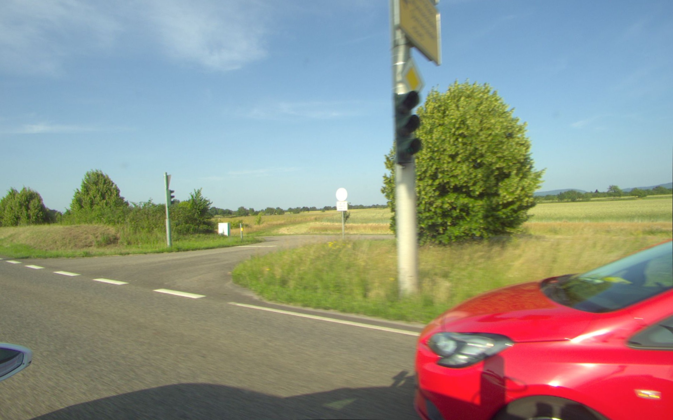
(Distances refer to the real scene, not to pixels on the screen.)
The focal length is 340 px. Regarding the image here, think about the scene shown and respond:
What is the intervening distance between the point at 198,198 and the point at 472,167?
2033 centimetres

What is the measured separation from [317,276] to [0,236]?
33808mm

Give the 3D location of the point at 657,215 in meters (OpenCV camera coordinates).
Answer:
(32.56, -0.09, 34.93)

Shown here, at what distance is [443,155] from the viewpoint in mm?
13393

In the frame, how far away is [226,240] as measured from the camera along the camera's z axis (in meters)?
23.6

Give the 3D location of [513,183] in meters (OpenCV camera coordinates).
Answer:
(6.61, -1.18, 12.88)

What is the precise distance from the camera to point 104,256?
16.4 m

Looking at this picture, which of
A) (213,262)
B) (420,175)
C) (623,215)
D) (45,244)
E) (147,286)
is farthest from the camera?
(623,215)

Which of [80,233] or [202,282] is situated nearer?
[202,282]

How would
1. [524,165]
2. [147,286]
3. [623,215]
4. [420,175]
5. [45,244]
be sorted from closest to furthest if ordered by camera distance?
[147,286] → [420,175] → [524,165] → [45,244] → [623,215]

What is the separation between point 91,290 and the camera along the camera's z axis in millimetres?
7968

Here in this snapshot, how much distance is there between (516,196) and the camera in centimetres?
1301

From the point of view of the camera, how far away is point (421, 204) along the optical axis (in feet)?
44.3

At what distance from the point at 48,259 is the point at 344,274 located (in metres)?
15.3

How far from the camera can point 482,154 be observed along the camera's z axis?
44.0 feet

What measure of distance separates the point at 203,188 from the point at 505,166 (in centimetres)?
2083

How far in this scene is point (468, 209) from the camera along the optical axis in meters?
14.4

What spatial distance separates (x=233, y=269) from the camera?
35.2 ft

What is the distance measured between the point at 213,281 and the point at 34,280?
16.6ft

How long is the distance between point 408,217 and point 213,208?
23.3 metres

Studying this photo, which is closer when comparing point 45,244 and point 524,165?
point 524,165

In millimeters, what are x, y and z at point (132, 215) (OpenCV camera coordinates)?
(-14068, -69, 23663)

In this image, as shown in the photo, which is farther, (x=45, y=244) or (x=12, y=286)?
(x=45, y=244)
